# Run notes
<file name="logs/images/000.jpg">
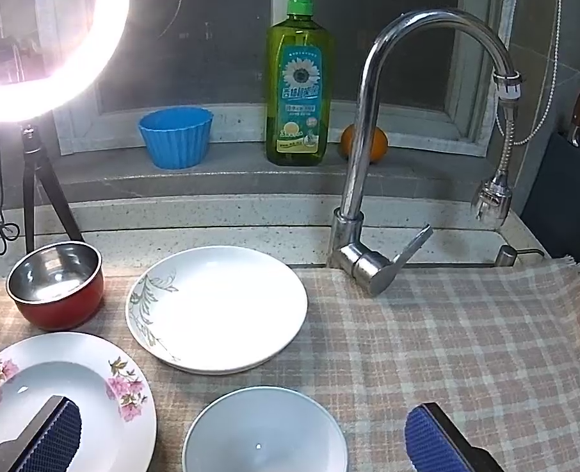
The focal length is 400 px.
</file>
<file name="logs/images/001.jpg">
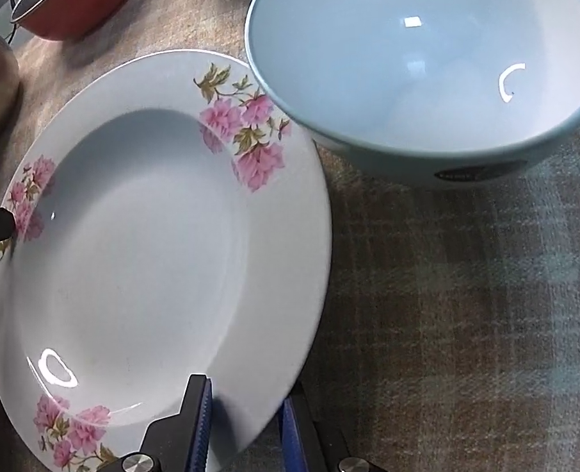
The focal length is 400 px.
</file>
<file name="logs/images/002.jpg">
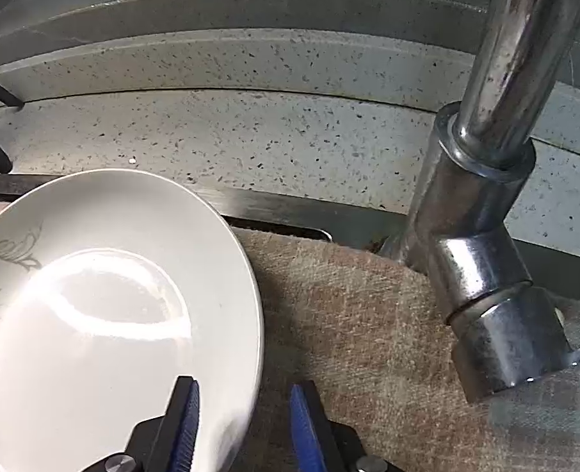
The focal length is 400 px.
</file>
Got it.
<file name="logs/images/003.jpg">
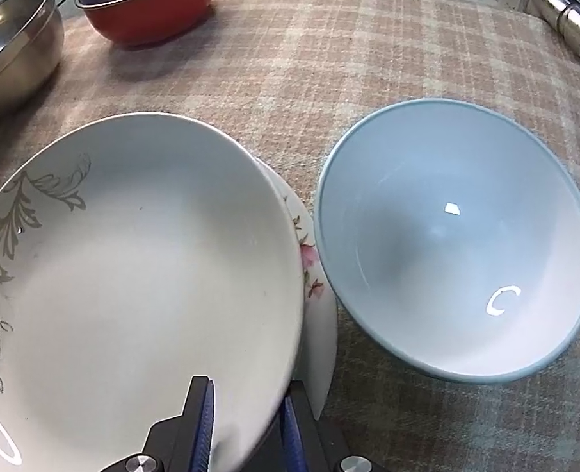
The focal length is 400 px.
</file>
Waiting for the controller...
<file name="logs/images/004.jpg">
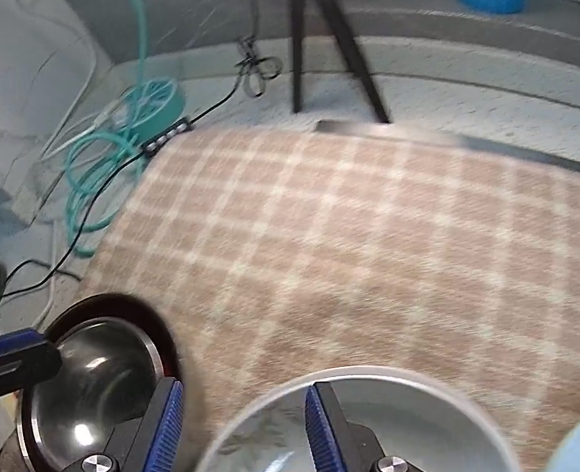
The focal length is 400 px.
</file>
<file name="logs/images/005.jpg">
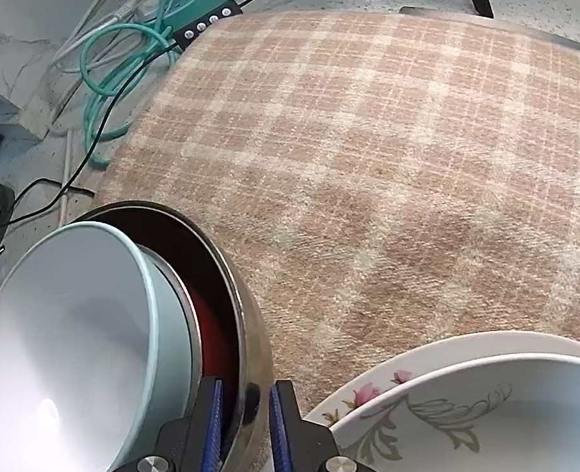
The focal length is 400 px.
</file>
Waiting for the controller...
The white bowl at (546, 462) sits 10.3 centimeters from the camera.
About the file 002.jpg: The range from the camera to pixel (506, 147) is 10.2 centimeters.
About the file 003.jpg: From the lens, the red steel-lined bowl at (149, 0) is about 22.6 centimeters away.
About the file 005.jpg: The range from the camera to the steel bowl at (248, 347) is 12.0 centimeters.
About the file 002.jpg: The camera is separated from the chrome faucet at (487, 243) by 12.6 centimeters.
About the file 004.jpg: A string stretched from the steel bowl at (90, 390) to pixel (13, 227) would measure 43.6 centimeters.
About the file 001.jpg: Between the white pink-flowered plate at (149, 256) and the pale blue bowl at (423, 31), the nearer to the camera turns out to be the pale blue bowl.
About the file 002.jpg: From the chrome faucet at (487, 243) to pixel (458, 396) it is 6.1 centimeters.
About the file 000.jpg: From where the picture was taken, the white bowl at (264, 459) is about 26.1 centimeters away.
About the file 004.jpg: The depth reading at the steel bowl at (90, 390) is 22.7 centimeters.
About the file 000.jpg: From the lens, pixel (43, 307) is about 32.0 centimeters away.
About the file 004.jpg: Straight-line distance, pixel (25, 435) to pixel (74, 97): 53.2 centimeters.
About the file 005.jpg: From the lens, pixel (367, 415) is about 11.2 centimeters away.
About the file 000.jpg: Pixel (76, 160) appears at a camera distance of 59.7 centimeters.
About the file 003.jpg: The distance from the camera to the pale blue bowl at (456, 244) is 16.4 centimeters.
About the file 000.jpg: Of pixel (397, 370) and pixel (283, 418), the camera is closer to pixel (283, 418).
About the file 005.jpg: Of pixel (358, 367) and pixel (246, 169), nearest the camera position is pixel (358, 367).
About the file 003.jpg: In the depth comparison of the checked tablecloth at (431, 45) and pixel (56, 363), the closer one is pixel (56, 363).
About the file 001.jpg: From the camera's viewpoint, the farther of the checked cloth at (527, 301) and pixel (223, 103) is pixel (223, 103).
